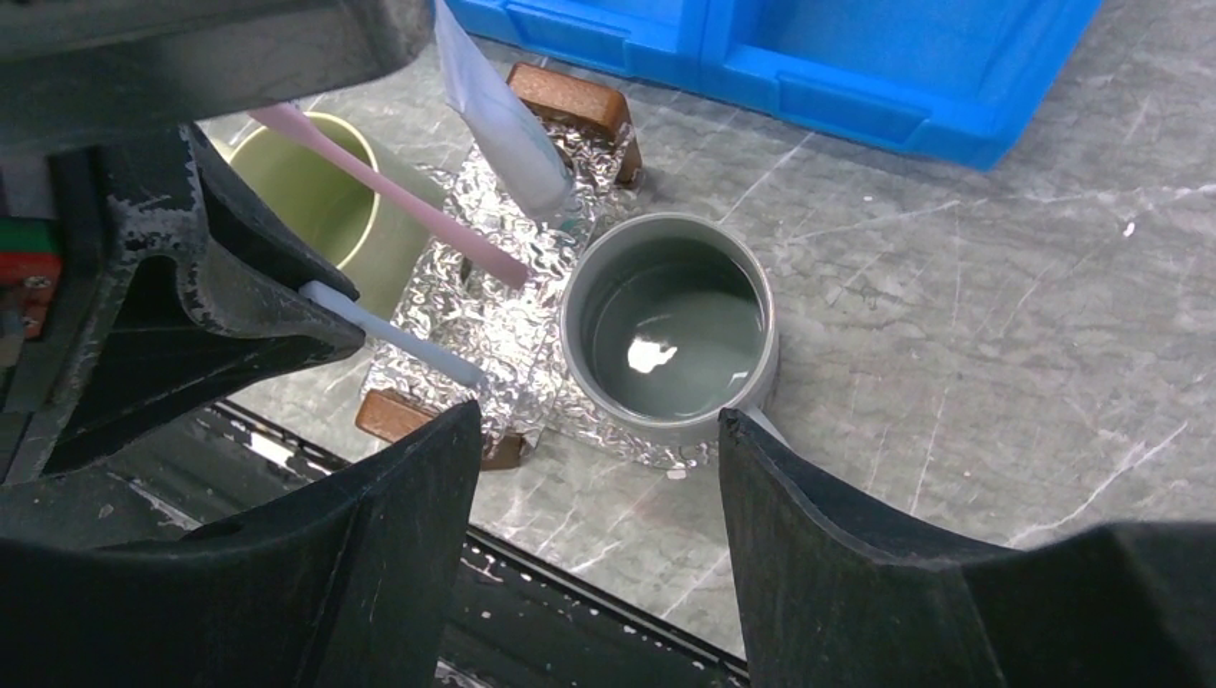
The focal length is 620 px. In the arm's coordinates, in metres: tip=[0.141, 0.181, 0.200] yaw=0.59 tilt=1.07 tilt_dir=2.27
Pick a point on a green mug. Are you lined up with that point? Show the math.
Green mug: pixel (288, 175)
Going straight down, the gripper lands at: (660, 435)
Offset right in the image: about -0.202 m
Offset up in the image: about 0.140 m
Image right, in the arm's axes = (cos(yaw), sin(yaw)) = (cos(0.59), sin(0.59)) = (0.831, 0.556)
Image up, in the arm's axes = (-sin(yaw), cos(yaw)) = (-0.556, 0.831)
Move = offset right * image right + offset up * image up = -0.202 * (0.831, 0.556) + 0.140 * (-0.556, 0.831) = (-0.246, 0.004) m
New position = tip + move = (0.141, 0.181) + (-0.246, 0.004) = (-0.105, 0.185) m
Length of the move = sqrt((-0.246)^2 + 0.004^2) = 0.246 m
Lined up (within 0.02 m)? 0.246 >= 0.02, so no
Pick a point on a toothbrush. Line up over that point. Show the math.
Toothbrush: pixel (488, 254)
Going straight down, the gripper lands at: (660, 435)
Offset right in the image: about -0.079 m
Offset up in the image: about 0.083 m
Image right, in the arm's axes = (cos(yaw), sin(yaw)) = (cos(0.59), sin(0.59)) = (0.831, 0.556)
Image up, in the arm's axes = (-sin(yaw), cos(yaw)) = (-0.556, 0.831)
Move = offset right * image right + offset up * image up = -0.079 * (0.831, 0.556) + 0.083 * (-0.556, 0.831) = (-0.112, 0.025) m
New position = tip + move = (0.141, 0.181) + (-0.112, 0.025) = (0.029, 0.206) m
Length of the move = sqrt((-0.112)^2 + 0.025^2) = 0.115 m
Already lined up (within 0.02 m)? 0.115 >= 0.02, so no
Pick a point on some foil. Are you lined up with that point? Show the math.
Foil: pixel (492, 321)
Going straight down, the gripper lands at: (660, 435)
Offset right in the image: about -0.081 m
Offset up in the image: about 0.054 m
Image right, in the arm's axes = (cos(yaw), sin(yaw)) = (cos(0.59), sin(0.59)) = (0.831, 0.556)
Image up, in the arm's axes = (-sin(yaw), cos(yaw)) = (-0.556, 0.831)
Move = offset right * image right + offset up * image up = -0.081 * (0.831, 0.556) + 0.054 * (-0.556, 0.831) = (-0.097, 0.000) m
New position = tip + move = (0.141, 0.181) + (-0.097, 0.000) = (0.044, 0.181) m
Length of the move = sqrt((-0.097)^2 + 0.000^2) = 0.097 m
Lined up (within 0.02 m)? 0.097 >= 0.02, so no
